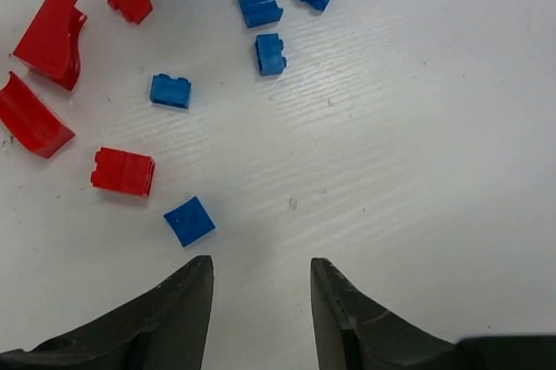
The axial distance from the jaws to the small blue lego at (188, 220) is 3cm.
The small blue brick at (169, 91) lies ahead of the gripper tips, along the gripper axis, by 7cm.
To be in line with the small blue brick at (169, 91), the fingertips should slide 4cm to the left.
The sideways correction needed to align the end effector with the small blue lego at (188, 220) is 3cm to the left.
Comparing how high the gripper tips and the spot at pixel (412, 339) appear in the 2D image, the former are higher.
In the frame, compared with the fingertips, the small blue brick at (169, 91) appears higher.
